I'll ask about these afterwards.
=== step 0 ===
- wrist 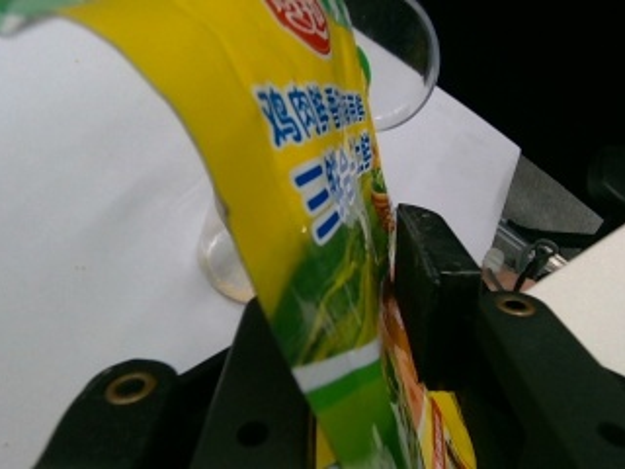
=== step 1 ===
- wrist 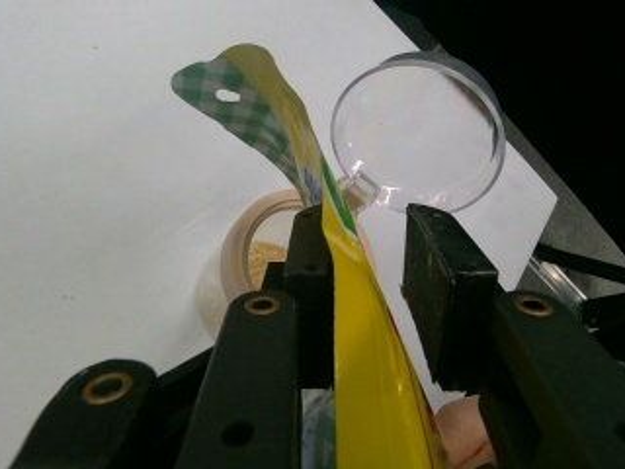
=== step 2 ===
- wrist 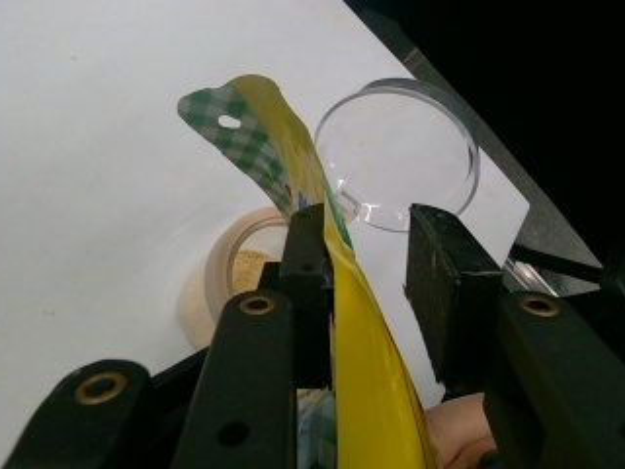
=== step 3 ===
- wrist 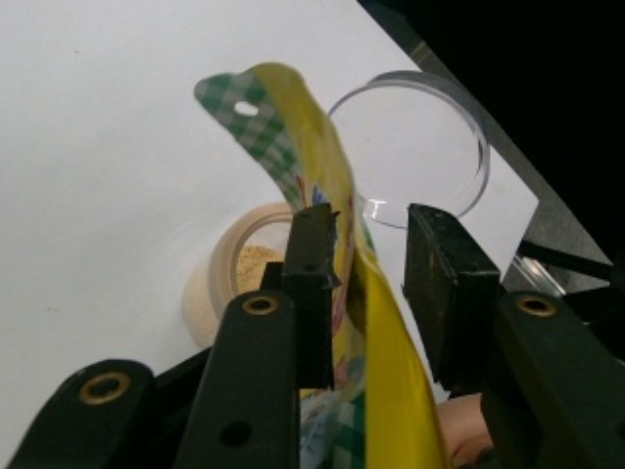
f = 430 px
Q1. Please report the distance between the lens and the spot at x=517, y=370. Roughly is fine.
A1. 64 millimeters

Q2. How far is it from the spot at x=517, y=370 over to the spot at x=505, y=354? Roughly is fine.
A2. 4 millimeters

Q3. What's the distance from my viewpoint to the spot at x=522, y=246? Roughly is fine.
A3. 1437 millimeters

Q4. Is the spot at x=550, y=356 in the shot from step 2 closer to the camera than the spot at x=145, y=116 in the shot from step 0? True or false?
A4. true

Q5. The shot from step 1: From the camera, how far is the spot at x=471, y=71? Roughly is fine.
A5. 171 millimeters

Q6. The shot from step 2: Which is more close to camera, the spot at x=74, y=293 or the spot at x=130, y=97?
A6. the spot at x=74, y=293

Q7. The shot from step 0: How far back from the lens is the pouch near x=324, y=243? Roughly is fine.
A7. 60 millimeters

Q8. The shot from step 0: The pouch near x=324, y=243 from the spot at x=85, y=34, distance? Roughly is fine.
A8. 384 millimeters

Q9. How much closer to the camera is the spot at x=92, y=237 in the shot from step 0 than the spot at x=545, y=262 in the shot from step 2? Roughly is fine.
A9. 1109 millimeters

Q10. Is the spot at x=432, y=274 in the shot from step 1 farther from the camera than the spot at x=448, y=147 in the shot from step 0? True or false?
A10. false

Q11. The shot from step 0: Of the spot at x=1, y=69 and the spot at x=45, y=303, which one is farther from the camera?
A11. the spot at x=1, y=69

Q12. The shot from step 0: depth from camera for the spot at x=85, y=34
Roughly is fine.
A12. 351 millimeters

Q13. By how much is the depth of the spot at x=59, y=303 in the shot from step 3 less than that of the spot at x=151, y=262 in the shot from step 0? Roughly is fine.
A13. 38 millimeters

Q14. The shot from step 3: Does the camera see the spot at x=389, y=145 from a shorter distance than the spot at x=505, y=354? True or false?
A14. false

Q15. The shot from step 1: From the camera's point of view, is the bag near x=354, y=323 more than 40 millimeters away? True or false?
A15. true

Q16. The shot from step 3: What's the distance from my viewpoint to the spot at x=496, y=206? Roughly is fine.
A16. 437 millimeters

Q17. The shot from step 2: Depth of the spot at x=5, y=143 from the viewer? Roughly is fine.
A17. 263 millimeters

